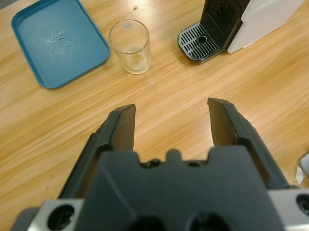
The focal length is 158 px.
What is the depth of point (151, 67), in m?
0.36
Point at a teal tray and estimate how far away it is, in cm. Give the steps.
Pixel: (59, 38)
Opposite edges: (25, 57), (92, 20)
Apparent span = sqrt((92 - 25)^2 + (57 - 20)^2) = 77 px
Actual span: about 17.3 cm
Distance = focal length * actual span / apparent span = 158 * 17.3 / 77 = 35.5 cm
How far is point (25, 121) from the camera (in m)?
0.33
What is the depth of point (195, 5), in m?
0.40
